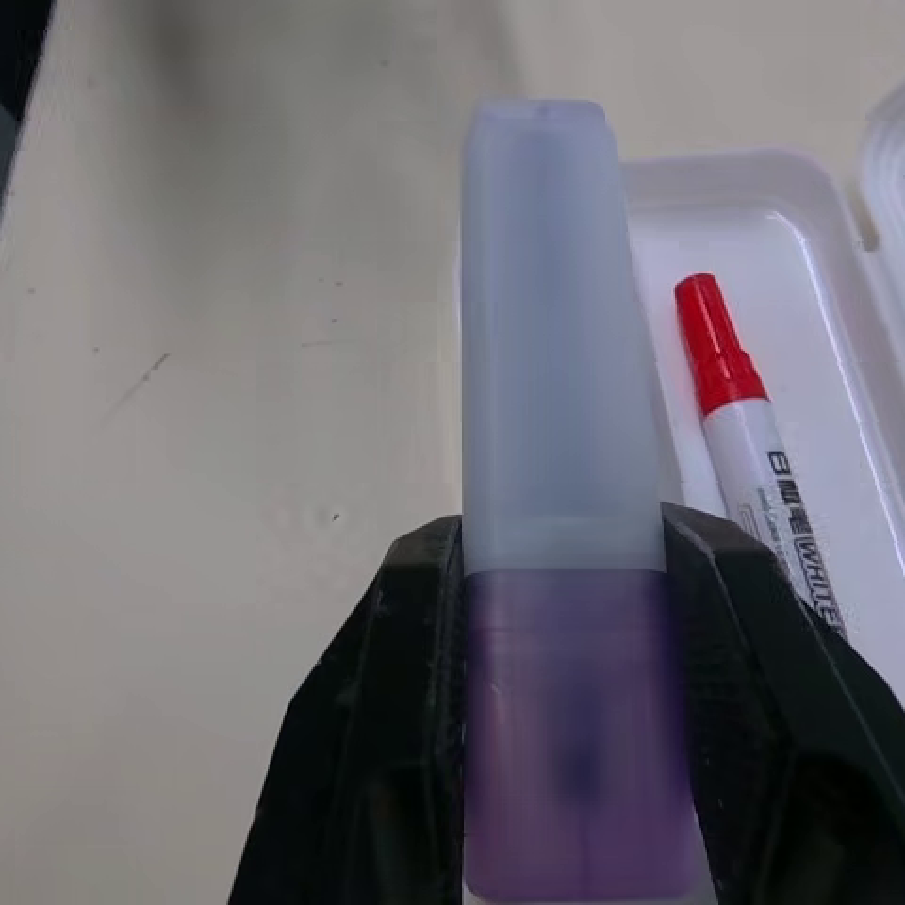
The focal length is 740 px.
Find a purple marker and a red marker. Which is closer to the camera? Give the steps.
Purple marker: at (579, 811), depth: about 7.7 cm
Red marker: at (755, 476), depth: about 15.0 cm
Depths: 7.7 < 15.0
Closer: purple marker
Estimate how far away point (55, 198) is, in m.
0.18
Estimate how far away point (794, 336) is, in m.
0.17
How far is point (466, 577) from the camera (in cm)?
8.6
